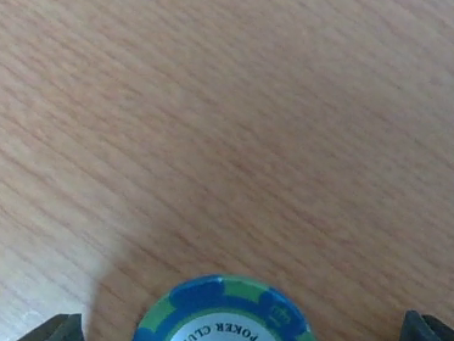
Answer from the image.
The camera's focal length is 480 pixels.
Depth of pixel (308, 287) from the viewer?
1. 0.10 m 2. 0.17 m
Answer:
1
From the camera, how far is pixel (309, 68)?
1. 0.10 m 2. 0.14 m 3. 0.06 m
Answer:
1
how far away is pixel (169, 4) from the camera in this shot
1. 0.10 m 2. 0.05 m 3. 0.19 m
Answer:
1
Depth to pixel (213, 89), please.
1. 0.10 m 2. 0.15 m 3. 0.06 m 4. 0.04 m
Answer:
1
Distance of pixel (345, 88) from the lens?
1. 0.06 m 2. 0.03 m 3. 0.10 m 4. 0.02 m
Answer:
3
what is distance of pixel (20, 117) to the camera
1. 0.06 m 2. 0.03 m 3. 0.18 m 4. 0.10 m
Answer:
4
is pixel (58, 135) further away than 0.053 m from cam
1. No 2. Yes
Answer:
2
